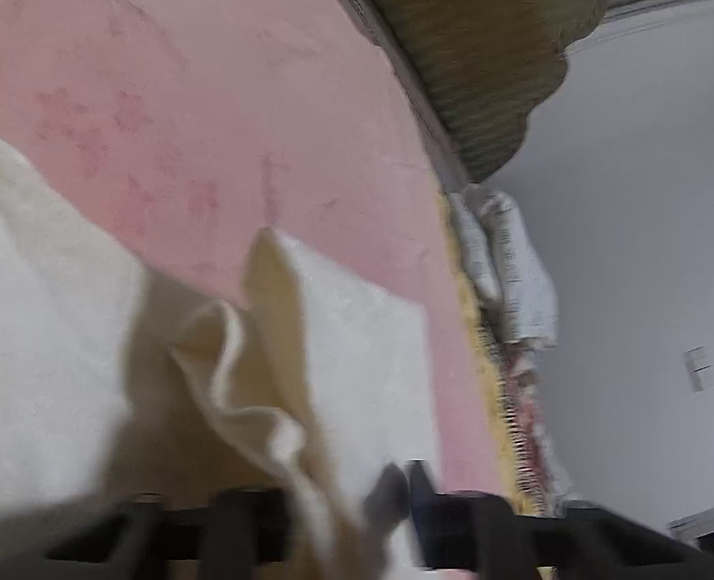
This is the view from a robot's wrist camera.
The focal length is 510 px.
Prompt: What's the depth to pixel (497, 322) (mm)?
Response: 1009 mm

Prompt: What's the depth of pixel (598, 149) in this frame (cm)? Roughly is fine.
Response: 215 cm

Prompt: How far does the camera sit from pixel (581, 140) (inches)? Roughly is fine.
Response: 85 in

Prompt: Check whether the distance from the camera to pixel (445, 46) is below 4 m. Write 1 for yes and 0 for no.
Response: 1

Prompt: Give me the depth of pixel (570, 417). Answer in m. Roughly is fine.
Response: 1.83 m

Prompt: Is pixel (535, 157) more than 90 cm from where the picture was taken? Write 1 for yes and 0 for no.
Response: 1

